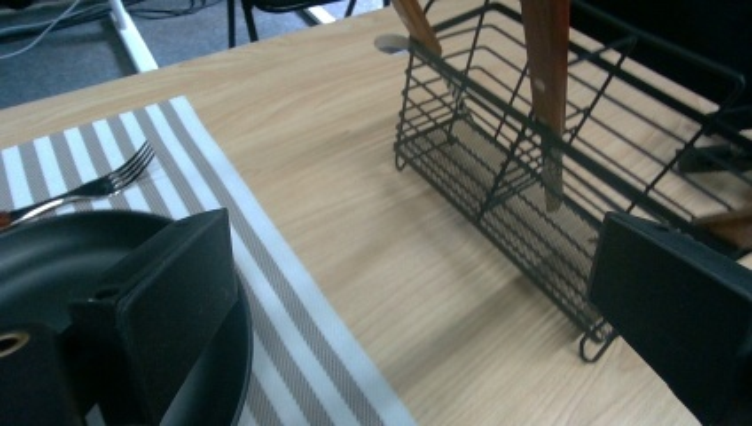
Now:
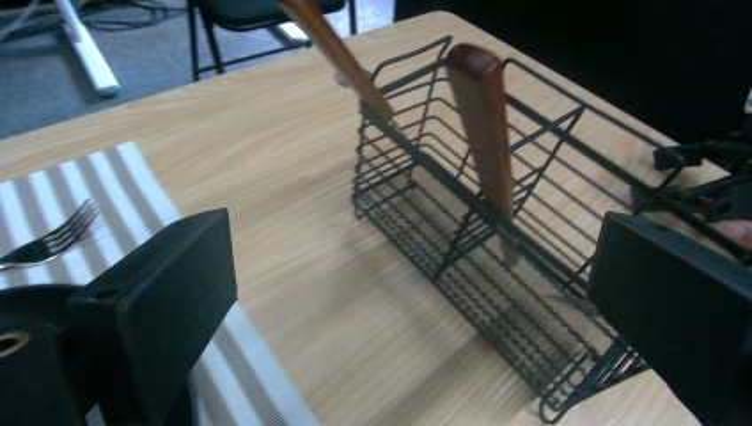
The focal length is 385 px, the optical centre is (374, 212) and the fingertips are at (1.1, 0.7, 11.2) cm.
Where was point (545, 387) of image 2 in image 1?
[592, 324]
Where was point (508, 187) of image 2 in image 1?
[562, 104]
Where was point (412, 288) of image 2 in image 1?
[452, 234]
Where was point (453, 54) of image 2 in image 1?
out of view
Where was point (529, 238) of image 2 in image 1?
[590, 160]
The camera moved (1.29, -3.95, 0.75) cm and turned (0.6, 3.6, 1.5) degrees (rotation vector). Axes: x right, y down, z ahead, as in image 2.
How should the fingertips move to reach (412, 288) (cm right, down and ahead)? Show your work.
Same point in image 1: (452, 234)
Lens distortion: small
Corrected for the turn = (452, 234) rotated by (-0.6, -3.6, -1.5) degrees = (428, 236)
Disparity in y = 236 - 288 = -52 px
Pixels from centre = 236 - 212 = 24 px
Depth = (focal length × move down - pixels from centre × move ahead) / disparity = (385 × (-3.95) - 24 × 0.75) / (-52) = (-1520.75 - 18) / (-52) = -1538.75 / (-52) = 29.6 cm
Right of the camera = (x - centre x) × depth / focal length = (412 - 374) × 29.6 / 385 = 2.9 cm
Down from the camera = (y - centre y) × depth / focal length = (288 - 212) × 29.6 / 385 = 5.8 cm
Offset = (right, down, depth) - fingertips = (2.9, 5.8, 29.6) - (1.1, 0.7, 11.2) = (1.8, 5.1, 18.4) cm
Between the fingers? no
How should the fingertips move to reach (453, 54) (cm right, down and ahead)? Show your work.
Same point in image 1: out of view, so can't triangulate
Depth ≈ 11.2 cm
Right of the camera = (x - centre x) × depth / focal length = (453 - 374) × 11.2 / 385 = 2.3 cm
Down from the camera = (y - centre y) × depth / focal length = (54 - 212) × 11.2 / 385 = -4.6 cm
Offset = (right, down, depth) - fingertips = (2.3, -4.6, 11.2) - (1.1, 0.7, 11.2) = (1.2, -5.3, 0.0) cm
Between the fingers? no
